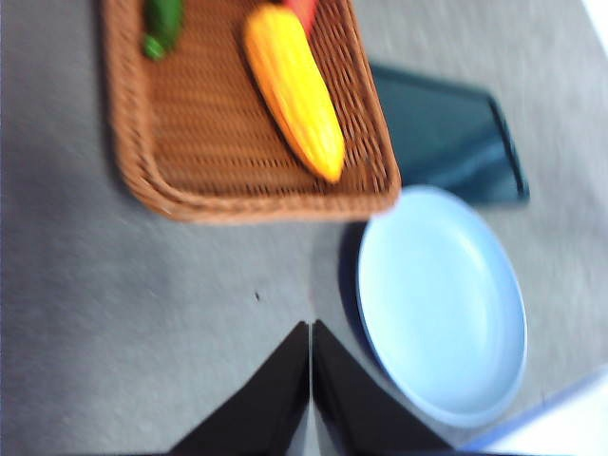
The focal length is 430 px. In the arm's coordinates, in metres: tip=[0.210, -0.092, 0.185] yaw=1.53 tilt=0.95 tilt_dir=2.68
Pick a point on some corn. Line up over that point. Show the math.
Corn: pixel (295, 90)
Where the gripper would land: (169, 397)
Gap right in the picture: about 0.047 m
Gap up in the picture: about 0.209 m
Picture right, in the arm's axes = (cos(yaw), sin(yaw)) = (cos(1.53), sin(1.53)) = (0.041, 0.999)
Picture up, in the arm's axes = (-sin(yaw), cos(yaw)) = (-0.999, 0.041)
Move = gap right * picture right + gap up * picture up = 0.047 * (0.041, 0.999) + 0.209 * (-0.999, 0.041) = (-0.207, 0.056) m
Target = tip + move = (0.210, -0.092) + (-0.207, 0.056) = (0.003, -0.036) m
Length of the move = sqrt((-0.207)^2 + 0.056^2) = 0.214 m
Lined up before moving (within 0.02 m)? 0.214 >= 0.02, so no
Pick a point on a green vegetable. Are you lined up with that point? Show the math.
Green vegetable: pixel (162, 23)
Where the gripper would land: (169, 397)
Gap right in the picture: about -0.051 m
Gap up in the picture: about 0.225 m
Picture right, in the arm's axes = (cos(yaw), sin(yaw)) = (cos(1.53), sin(1.53)) = (0.041, 0.999)
Picture up, in the arm's axes = (-sin(yaw), cos(yaw)) = (-0.999, 0.041)
Move = gap right * picture right + gap up * picture up = -0.051 * (0.041, 0.999) + 0.225 * (-0.999, 0.041) = (-0.227, -0.042) m
Target = tip + move = (0.210, -0.092) + (-0.227, -0.042) = (-0.017, -0.134) m
Length of the move = sqrt((-0.227)^2 + (-0.042)^2) = 0.231 m
Lined up (within 0.02 m)? 0.231 >= 0.02, so no
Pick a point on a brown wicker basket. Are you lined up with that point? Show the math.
Brown wicker basket: pixel (191, 181)
Where the gripper would land: (169, 397)
Gap right in the picture: about -0.011 m, after correcting for the viewing angle (in raw pixels, the point is right of the landing spot)
Gap up in the picture: about 0.135 m
Picture right, in the arm's axes = (cos(yaw), sin(yaw)) = (cos(1.53), sin(1.53)) = (0.041, 0.999)
Picture up, in the arm's axes = (-sin(yaw), cos(yaw)) = (-0.999, 0.041)
Move = gap right * picture right + gap up * picture up = -0.011 * (0.041, 0.999) + 0.135 * (-0.999, 0.041) = (-0.135, -0.005) m
Target = tip + move = (0.210, -0.092) + (-0.135, -0.005) = (0.075, -0.097) m
Length of the move = sqrt((-0.135)^2 + (-0.005)^2) = 0.135 m
Lined up (within 0.02 m)? 0.135 >= 0.02, so no
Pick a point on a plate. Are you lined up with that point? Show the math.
Plate: pixel (442, 304)
Where the gripper would land: (169, 397)
Gap right in the picture: about 0.234 m
Gap up in the picture: about 0.092 m
Picture right, in the arm's axes = (cos(yaw), sin(yaw)) = (cos(1.53), sin(1.53)) = (0.041, 0.999)
Picture up, in the arm's axes = (-sin(yaw), cos(yaw)) = (-0.999, 0.041)
Move = gap right * picture right + gap up * picture up = 0.234 * (0.041, 0.999) + 0.092 * (-0.999, 0.041) = (-0.082, 0.238) m
Target = tip + move = (0.210, -0.092) + (-0.082, 0.238) = (0.128, 0.146) m
Length of the move = sqrt((-0.082)^2 + 0.238^2) = 0.252 m
Lined up (within 0.02 m)? 0.252 >= 0.02, so no
